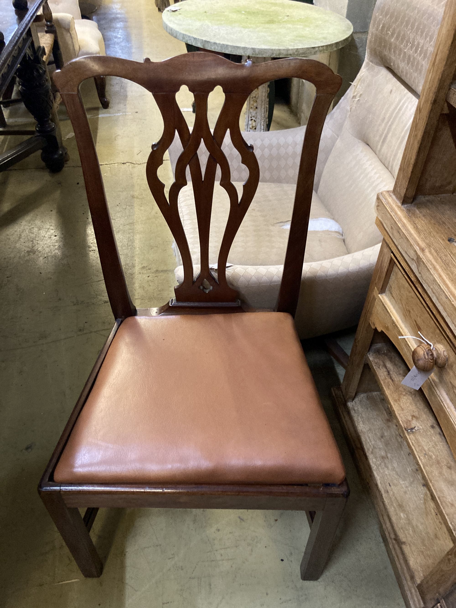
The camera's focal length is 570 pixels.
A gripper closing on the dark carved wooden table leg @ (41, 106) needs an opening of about 10 cm.
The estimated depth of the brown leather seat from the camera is 99 cm.
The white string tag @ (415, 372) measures 3 cm across.
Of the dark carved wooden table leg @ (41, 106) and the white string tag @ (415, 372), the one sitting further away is the dark carved wooden table leg.
